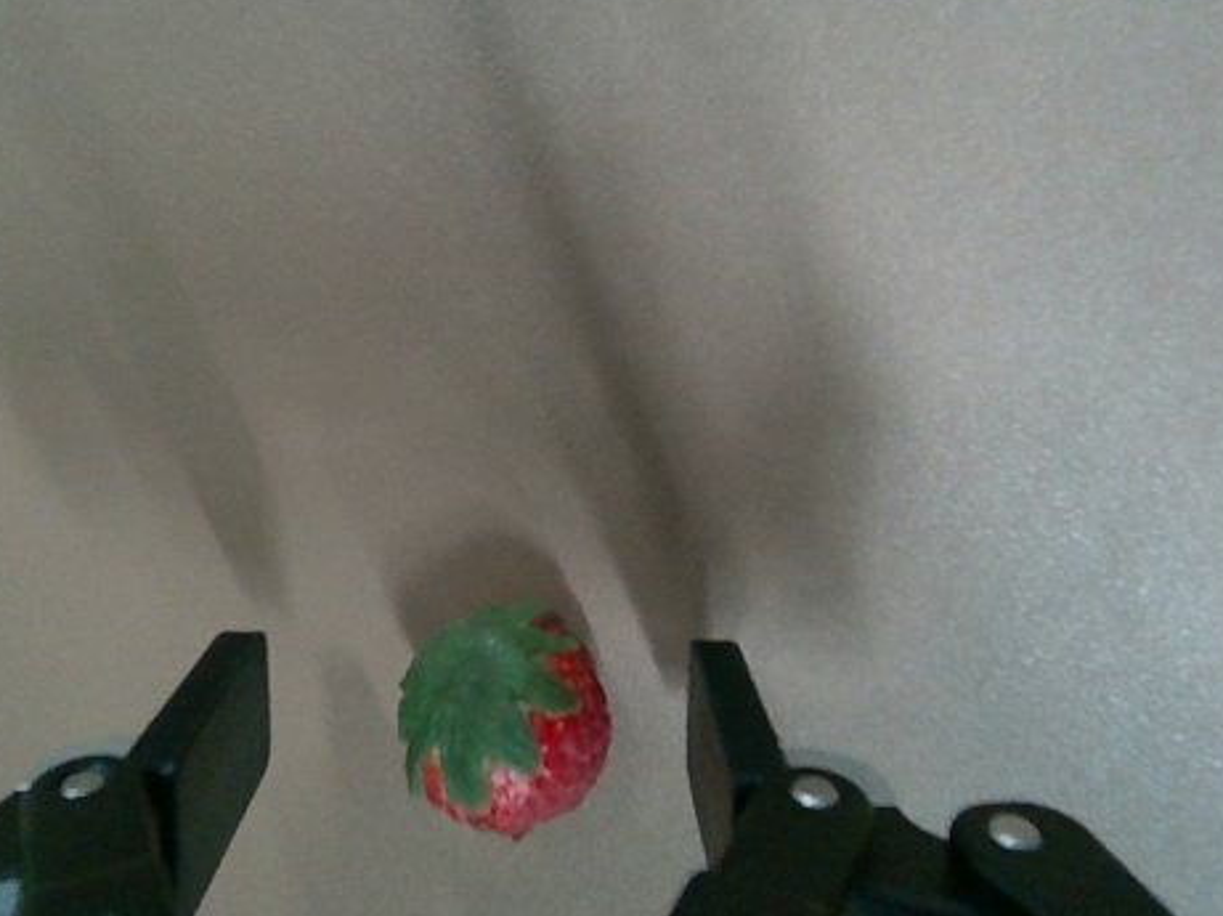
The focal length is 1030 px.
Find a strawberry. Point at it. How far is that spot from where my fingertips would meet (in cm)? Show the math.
Where the fingertips would meet: at (477, 721), depth: about 16.4 cm
Strawberry: at (500, 712), depth: about 14.5 cm
Ahead = object depth - fingertip depth = 14.5 - 16.4 = -1.9 cm
Right of the fingertips: about 0.4 cm
Down from the fingertips: about -0.9 cm
Distance = sqrt(ahead^2 + right^2 + down^2) = sqrt((-1.9)^2 + 0.4^2 + (-0.9)^2) = 2.1 cm
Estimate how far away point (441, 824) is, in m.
0.175
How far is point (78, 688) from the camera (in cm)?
18.8
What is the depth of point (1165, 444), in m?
0.138
